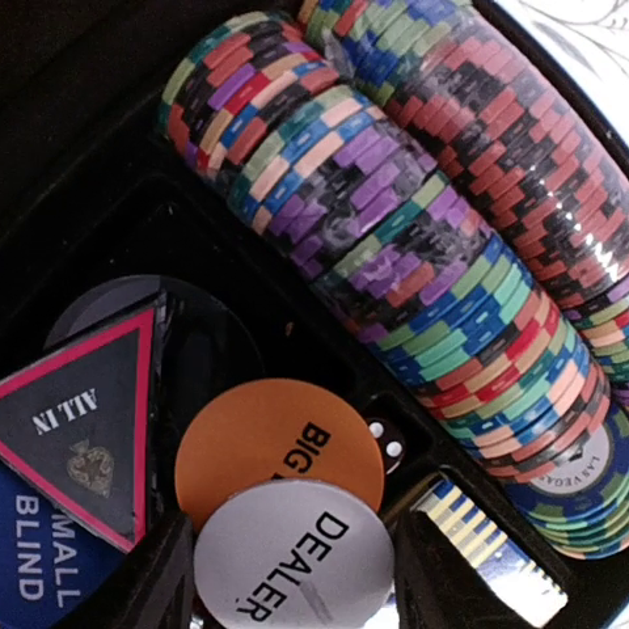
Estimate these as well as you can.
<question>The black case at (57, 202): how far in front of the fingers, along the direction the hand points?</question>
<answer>Estimated 2.2 cm.</answer>
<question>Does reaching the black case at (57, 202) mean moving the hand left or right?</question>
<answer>Left, as far as I can tell.</answer>
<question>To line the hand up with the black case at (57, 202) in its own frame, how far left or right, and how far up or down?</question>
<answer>It's 5.0 cm to the left and 7.1 cm up.</answer>
